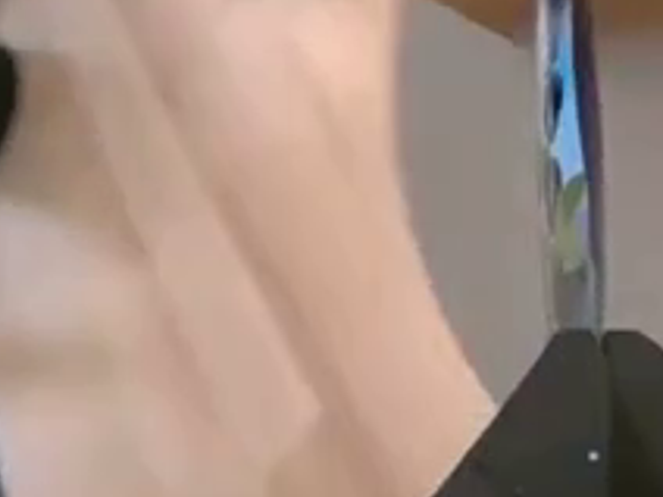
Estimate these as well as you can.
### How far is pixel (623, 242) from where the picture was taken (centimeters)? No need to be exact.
Pixel (623, 242) sits about 30 cm away.

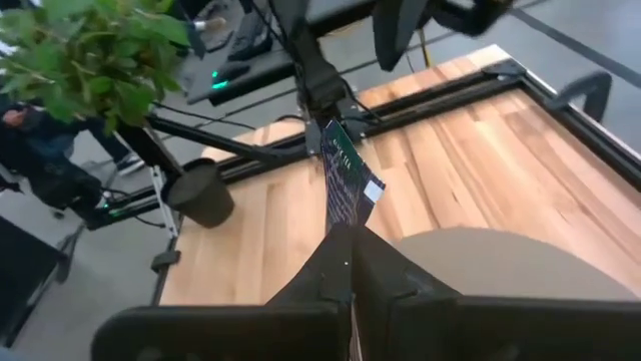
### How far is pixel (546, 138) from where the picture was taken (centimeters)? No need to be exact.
Pixel (546, 138) sits about 51 cm away.

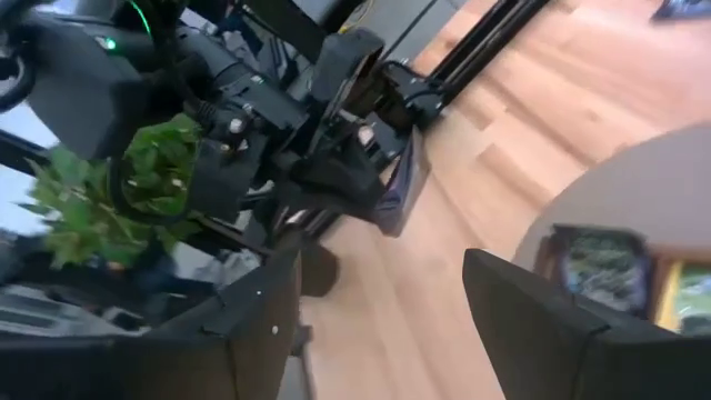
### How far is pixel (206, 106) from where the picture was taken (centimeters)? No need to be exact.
Pixel (206, 106) sits about 23 cm away.

